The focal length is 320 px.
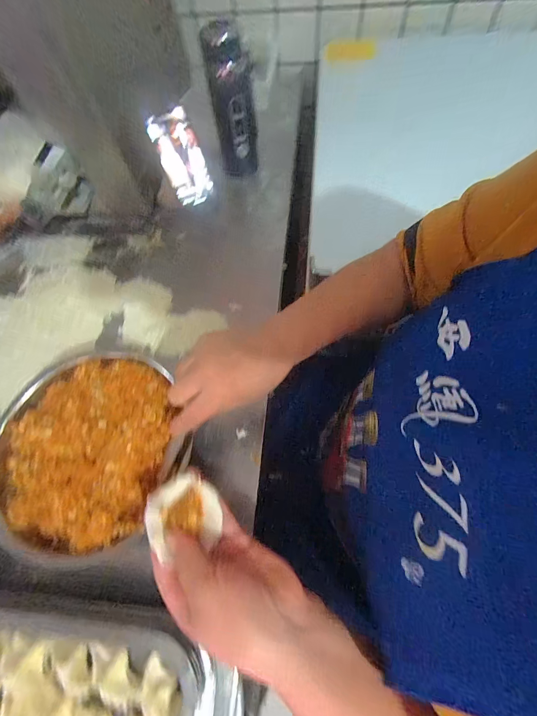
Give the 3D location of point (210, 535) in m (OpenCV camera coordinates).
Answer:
(-0.050, 0.151, 0.271)

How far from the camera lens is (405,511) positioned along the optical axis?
0.707 feet

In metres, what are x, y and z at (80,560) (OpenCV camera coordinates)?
(-0.184, 0.198, 0.311)

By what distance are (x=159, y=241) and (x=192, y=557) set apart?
20.91 inches

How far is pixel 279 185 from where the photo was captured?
2.099ft

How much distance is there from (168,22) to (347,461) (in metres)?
0.959

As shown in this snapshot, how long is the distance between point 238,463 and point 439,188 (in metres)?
1.143

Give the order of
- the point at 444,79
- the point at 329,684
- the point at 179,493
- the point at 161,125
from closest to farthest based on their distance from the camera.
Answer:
the point at 329,684 < the point at 179,493 < the point at 161,125 < the point at 444,79

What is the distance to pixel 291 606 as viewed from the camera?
0.225 metres

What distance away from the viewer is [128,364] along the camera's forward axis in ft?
1.314

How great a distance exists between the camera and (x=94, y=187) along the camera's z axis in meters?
0.582

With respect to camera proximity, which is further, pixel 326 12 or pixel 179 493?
pixel 326 12

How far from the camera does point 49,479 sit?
0.349m

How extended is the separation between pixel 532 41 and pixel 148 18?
0.826 meters

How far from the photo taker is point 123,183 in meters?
0.574

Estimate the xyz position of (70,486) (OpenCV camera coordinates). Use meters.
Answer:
(-0.211, 0.137, 0.339)

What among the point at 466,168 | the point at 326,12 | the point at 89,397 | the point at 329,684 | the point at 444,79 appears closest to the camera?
the point at 329,684

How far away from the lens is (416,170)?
101.5cm

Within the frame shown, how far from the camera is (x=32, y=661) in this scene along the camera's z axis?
0.892ft

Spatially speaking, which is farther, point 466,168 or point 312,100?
point 466,168

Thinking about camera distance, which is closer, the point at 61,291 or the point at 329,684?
the point at 329,684

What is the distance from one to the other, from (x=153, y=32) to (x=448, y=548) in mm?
1036

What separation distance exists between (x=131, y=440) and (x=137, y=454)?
1.7 centimetres
